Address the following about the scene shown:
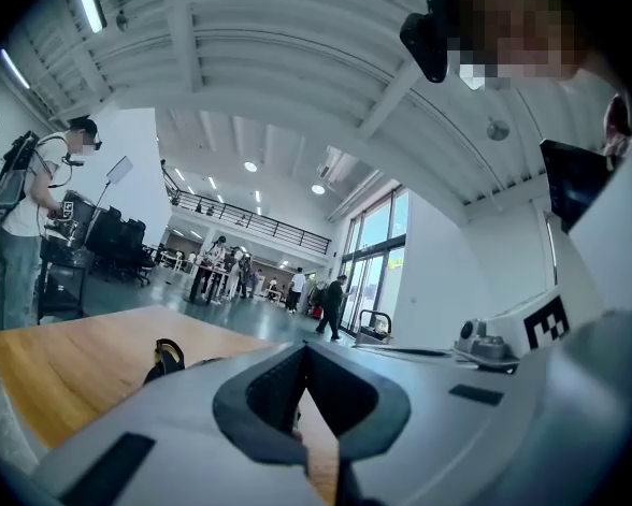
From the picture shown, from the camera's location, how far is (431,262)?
2.628m

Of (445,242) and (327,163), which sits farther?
(327,163)

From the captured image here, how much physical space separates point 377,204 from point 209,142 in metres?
7.242

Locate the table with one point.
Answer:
[69, 353]

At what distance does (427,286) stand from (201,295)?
4.971 metres

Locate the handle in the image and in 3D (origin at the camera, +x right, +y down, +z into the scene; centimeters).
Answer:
(167, 358), at (-53.5, 38.0, 37.8)

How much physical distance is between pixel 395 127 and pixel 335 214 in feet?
17.993

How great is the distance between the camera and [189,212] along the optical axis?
5540 millimetres

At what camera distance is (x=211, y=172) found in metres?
5.813

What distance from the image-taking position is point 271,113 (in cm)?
137.5

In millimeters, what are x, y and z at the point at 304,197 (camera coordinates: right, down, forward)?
(-465, -2409, 6766)

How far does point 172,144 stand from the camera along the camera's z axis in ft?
16.820

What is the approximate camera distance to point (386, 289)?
401.7 centimetres

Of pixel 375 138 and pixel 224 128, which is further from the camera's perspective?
pixel 224 128

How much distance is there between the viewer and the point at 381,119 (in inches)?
49.20

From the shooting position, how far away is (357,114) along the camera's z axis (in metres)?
1.452

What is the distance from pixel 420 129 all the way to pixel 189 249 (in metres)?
8.035

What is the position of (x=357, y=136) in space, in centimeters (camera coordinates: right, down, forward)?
(47.1, -128.4, 157.6)

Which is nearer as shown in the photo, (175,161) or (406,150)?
(406,150)
